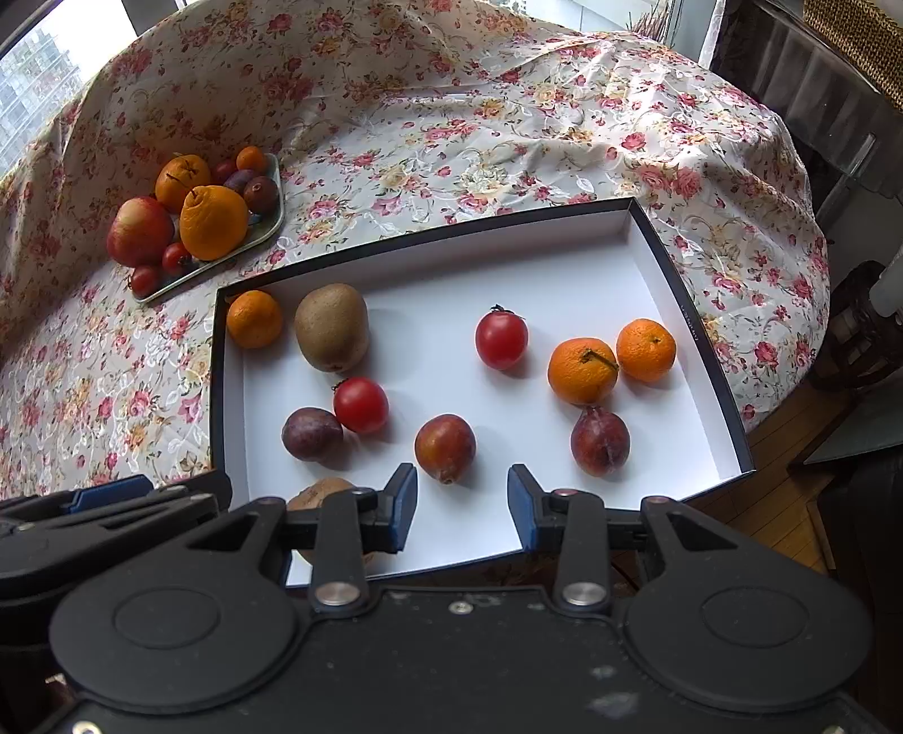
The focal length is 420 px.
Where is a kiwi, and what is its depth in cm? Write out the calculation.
Location: (331, 317)
Edge pixels: (324, 286), (341, 371)
Apparent size = √((341 - 324)² + (371 - 286)²) = 87 px
Physical size ≈ 5.7 cm
Distance = focal length × physical size / apparent size = 420 × 5.7 / 87 = 27.5 cm
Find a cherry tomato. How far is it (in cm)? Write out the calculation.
Location: (503, 335)
Edge pixels: (485, 363), (516, 314)
Apparent size = √((516 - 485)² + (363 - 314)²) = 58 px
Physical size ≈ 3.6 cm
Distance = focal length × physical size / apparent size = 420 × 3.6 / 58 = 26.1 cm
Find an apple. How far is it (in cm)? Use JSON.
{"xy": [142, 230], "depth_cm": 30.1}
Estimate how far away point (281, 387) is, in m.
0.285
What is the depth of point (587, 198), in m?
0.338
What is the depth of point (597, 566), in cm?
6.3
